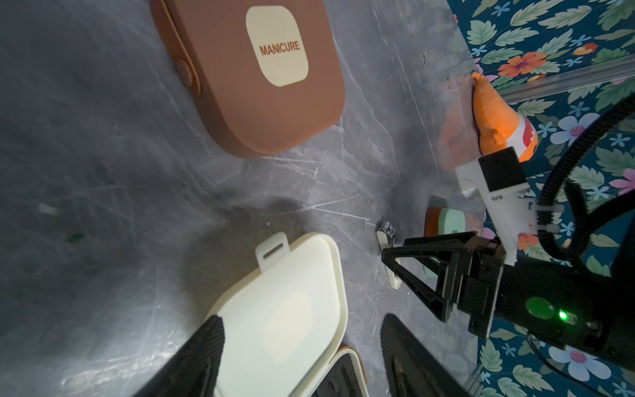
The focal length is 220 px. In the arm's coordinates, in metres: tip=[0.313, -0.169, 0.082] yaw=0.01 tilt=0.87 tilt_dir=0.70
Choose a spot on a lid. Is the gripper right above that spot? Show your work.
Lid: at (285, 316)
Going straight down, the gripper lands at: (244, 290)
Error right in the picture ≈ 0.034 m
Error up in the picture ≈ -0.026 m
Picture right, in the arm's axes = (cos(yaw), sin(yaw)) = (cos(0.01), sin(0.01)) = (1.000, 0.010)
Picture up, in the arm's axes = (-sin(yaw), cos(yaw)) = (-0.010, 1.000)
Move = error right × picture right + error up × picture up = 0.034 × (1.000, 0.010) + (-0.026) × (-0.010, 1.000) = (0.034, -0.026) m
Target = tip + move = (0.313, -0.169) + (0.034, -0.026) = (0.347, -0.195) m
Length of the move = √(0.034² + (-0.026)²) = 0.043 m
Lined up (within 0.02 m)? 0.043 ≥ 0.02, so no
